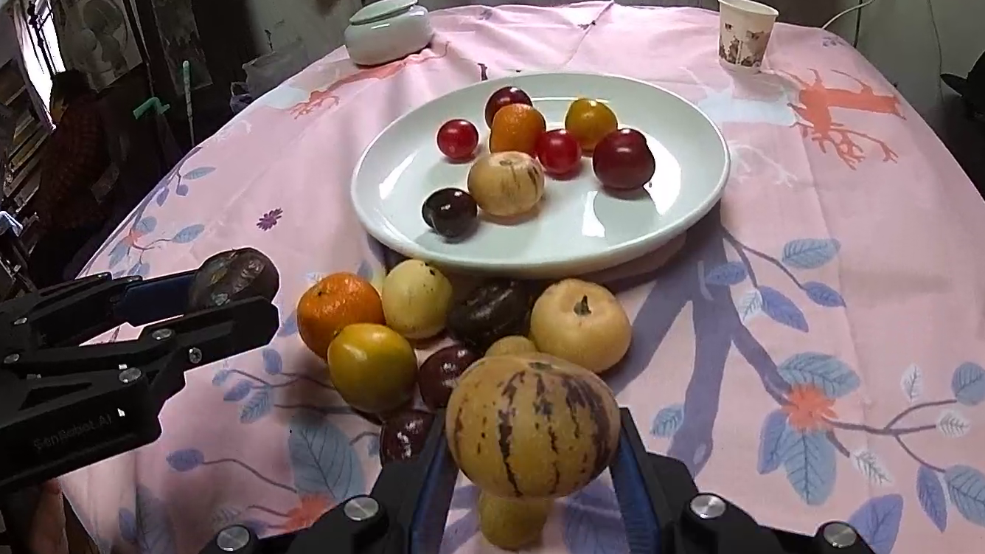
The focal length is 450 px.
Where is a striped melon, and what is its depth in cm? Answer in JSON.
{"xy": [531, 426], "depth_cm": 9.3}
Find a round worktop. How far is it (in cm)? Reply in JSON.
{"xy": [874, 237], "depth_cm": 23.9}
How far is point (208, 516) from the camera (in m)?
0.16
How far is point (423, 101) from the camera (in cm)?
43.7
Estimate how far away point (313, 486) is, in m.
0.17
